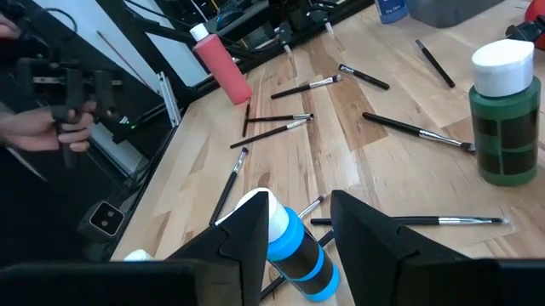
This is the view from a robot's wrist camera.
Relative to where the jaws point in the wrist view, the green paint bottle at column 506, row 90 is 0.035 meters up.
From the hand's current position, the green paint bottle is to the right.
